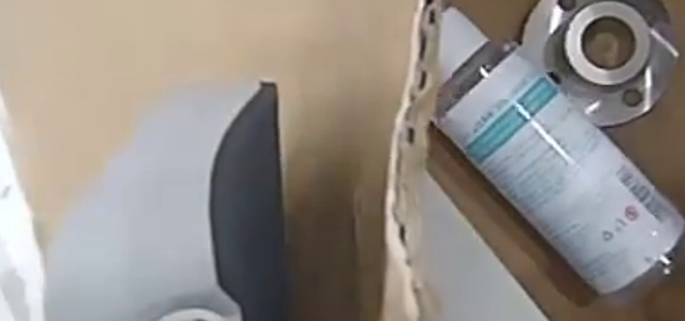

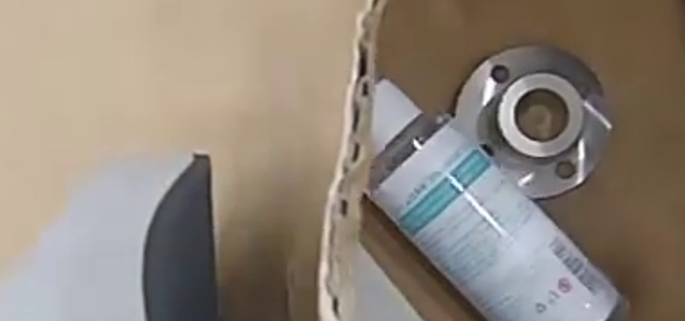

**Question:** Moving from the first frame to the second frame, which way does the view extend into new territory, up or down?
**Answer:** Up.

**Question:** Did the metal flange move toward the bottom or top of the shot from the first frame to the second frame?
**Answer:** Bottom.

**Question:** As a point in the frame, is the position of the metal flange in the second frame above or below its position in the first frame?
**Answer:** Below.

